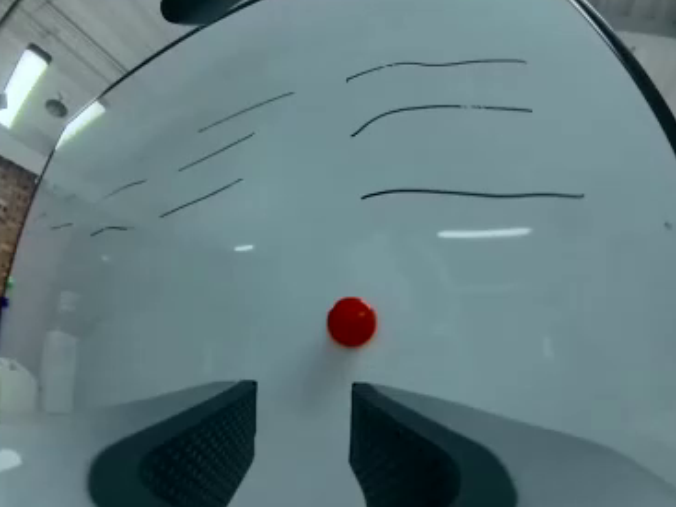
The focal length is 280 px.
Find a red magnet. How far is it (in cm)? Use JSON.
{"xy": [352, 323], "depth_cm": 13.9}
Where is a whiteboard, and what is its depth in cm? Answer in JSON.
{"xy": [417, 133], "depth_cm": 17.6}
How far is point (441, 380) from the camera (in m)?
0.123
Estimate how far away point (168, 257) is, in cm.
23.8
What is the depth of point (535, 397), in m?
0.101
